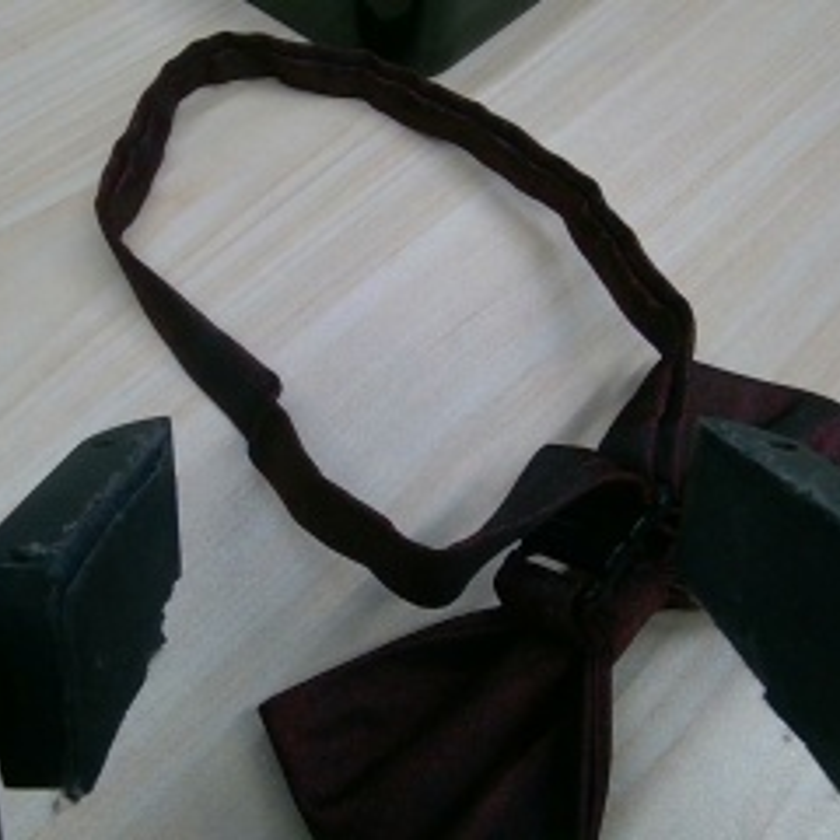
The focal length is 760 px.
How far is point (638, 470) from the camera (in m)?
0.123
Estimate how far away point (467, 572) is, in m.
0.113
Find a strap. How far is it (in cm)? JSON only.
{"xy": [421, 572], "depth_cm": 11.5}
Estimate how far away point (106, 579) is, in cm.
7.5
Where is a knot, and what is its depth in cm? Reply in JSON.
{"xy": [582, 582], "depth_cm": 11.6}
